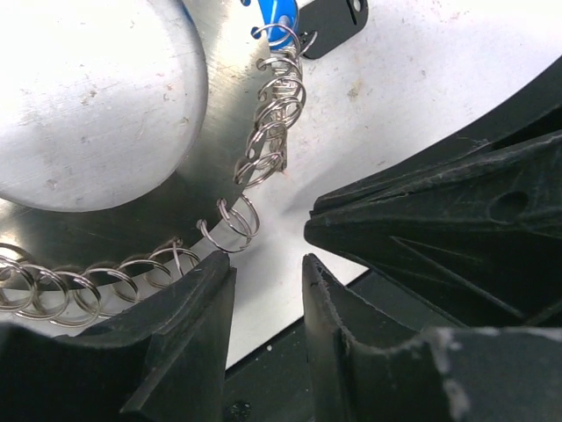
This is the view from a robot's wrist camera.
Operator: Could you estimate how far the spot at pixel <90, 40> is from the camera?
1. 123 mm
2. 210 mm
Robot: 1.
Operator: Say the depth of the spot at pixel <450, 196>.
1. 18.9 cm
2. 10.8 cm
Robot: 2.
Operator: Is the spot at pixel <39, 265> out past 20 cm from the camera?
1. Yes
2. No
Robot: 2.
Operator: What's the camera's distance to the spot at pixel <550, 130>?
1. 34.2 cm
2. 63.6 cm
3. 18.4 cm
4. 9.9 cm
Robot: 4.
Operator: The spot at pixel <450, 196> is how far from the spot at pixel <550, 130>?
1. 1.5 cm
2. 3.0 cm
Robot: 2.
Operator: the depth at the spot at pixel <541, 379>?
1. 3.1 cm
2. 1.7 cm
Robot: 1.
